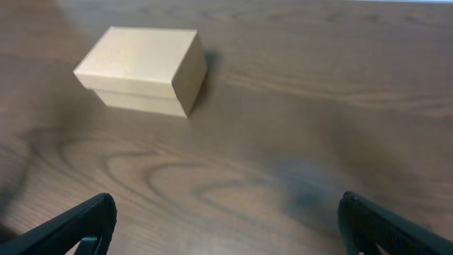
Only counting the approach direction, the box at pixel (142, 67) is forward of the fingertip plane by 32cm.
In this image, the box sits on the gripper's left.
